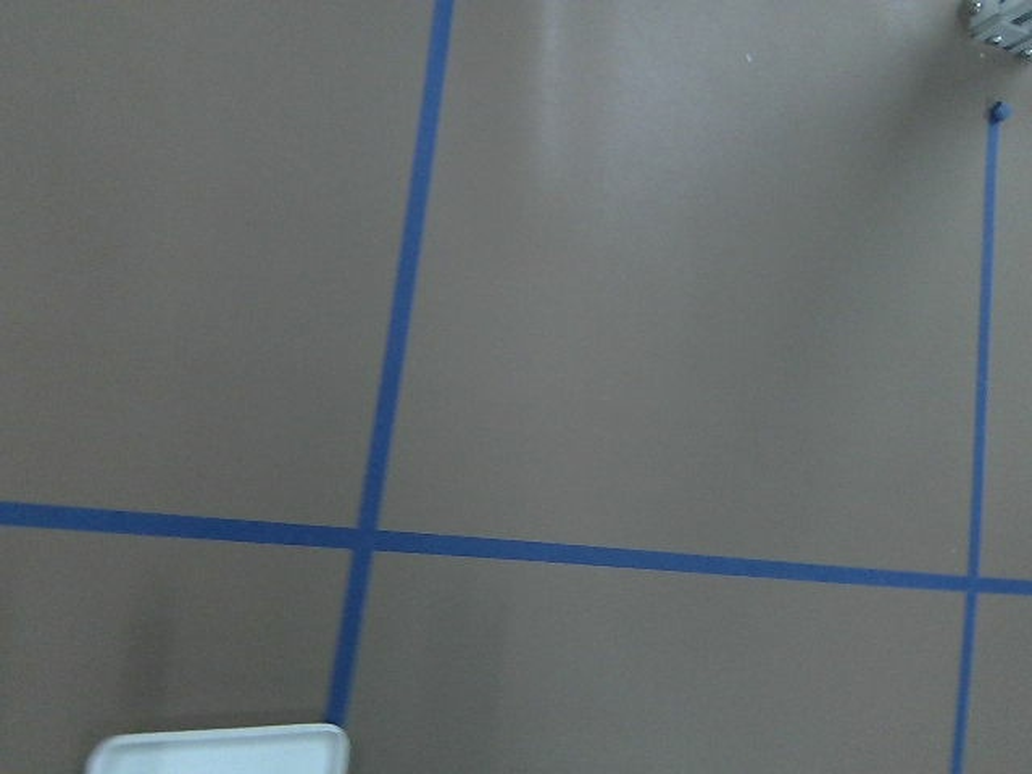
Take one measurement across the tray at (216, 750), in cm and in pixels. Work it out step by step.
Physical size ≈ 10.9 cm
Opposite edges: (95, 749), (350, 749)
Size in pixels = 350 - 95 = 255 px
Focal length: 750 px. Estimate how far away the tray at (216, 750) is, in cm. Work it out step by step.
Depth = focal length × physical size / size in pixels = 750 × 10.9 / 255 = 32.1 cm
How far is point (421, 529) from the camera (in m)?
0.375
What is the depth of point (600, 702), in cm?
40.2
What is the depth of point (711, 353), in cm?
43.8
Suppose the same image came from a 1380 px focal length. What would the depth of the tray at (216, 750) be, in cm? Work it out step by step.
Depth = focal length × physical size / size in pixels = 1380 × 10.9 / 255 = 59.0 cm
